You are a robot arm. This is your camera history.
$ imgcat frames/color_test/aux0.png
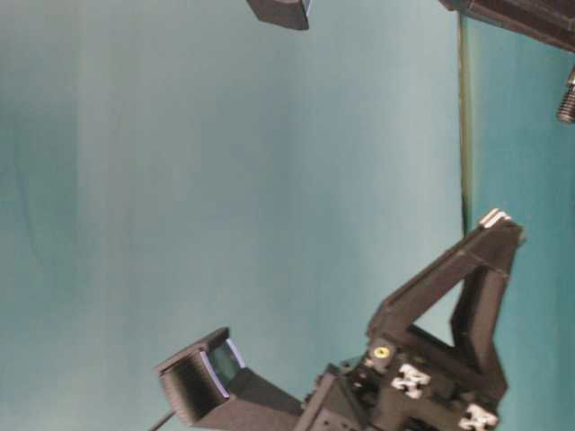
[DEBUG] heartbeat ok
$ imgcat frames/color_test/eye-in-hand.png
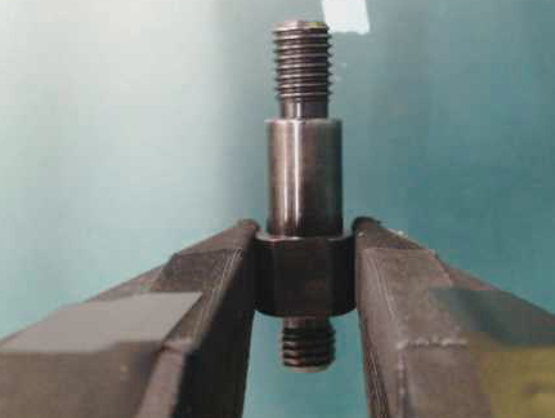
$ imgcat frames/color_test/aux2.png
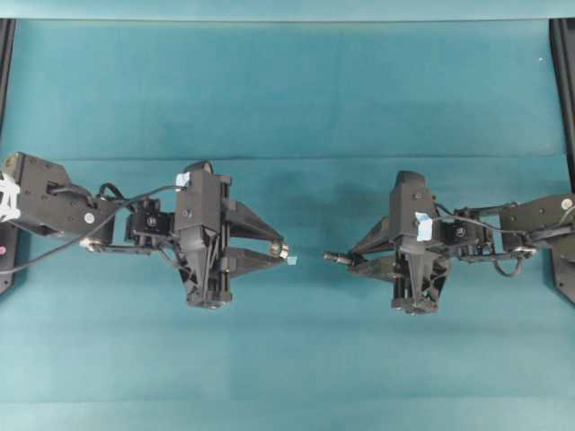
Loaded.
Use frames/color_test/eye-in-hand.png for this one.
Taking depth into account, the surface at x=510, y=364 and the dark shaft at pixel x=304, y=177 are 8.2 cm apart.
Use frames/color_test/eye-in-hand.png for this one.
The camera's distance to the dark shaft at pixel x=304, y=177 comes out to 15.3 cm.
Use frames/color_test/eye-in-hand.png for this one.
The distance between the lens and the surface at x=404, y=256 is 12.4 cm.
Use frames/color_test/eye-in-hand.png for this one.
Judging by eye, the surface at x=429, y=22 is 21.4 cm from the camera.
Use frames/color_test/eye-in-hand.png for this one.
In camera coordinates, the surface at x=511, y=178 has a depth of 20.1 cm.
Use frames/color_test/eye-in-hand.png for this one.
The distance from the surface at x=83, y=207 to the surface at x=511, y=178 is 10.9 cm.
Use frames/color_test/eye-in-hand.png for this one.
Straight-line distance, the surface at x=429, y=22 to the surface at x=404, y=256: 10.8 cm.
